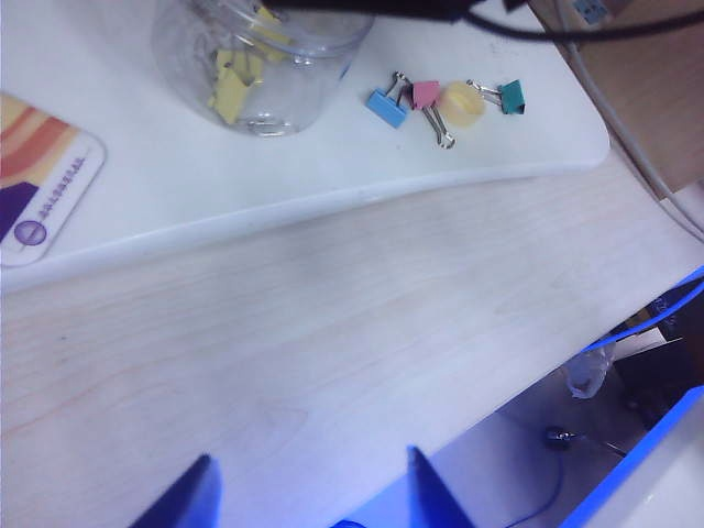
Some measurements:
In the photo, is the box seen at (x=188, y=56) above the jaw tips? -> Yes.
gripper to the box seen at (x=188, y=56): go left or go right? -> The answer is left.
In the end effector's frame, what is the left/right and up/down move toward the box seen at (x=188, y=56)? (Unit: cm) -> It's 8.4 cm left and 4.7 cm up in the gripper's frame.
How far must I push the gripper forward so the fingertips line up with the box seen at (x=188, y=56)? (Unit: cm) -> It's 22.1 cm.
